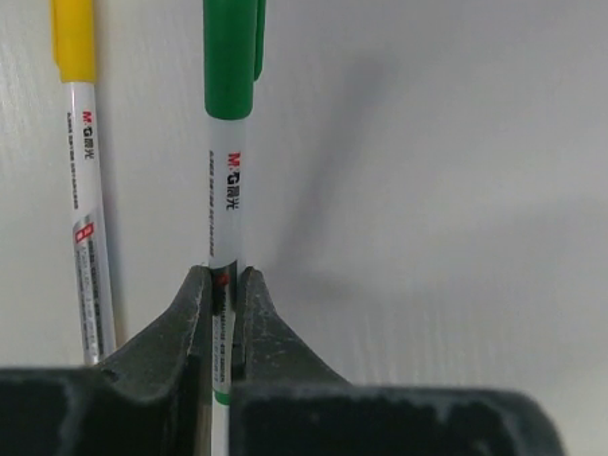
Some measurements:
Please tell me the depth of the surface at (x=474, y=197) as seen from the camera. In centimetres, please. ~18.9 centimetres
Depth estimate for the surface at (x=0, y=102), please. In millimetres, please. ~164 millimetres
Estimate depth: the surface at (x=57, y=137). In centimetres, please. ~16.8 centimetres
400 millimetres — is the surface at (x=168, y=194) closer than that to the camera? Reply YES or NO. YES
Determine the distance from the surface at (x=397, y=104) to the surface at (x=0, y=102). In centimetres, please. ~13.3 centimetres
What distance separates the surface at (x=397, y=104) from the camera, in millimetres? ~182 millimetres
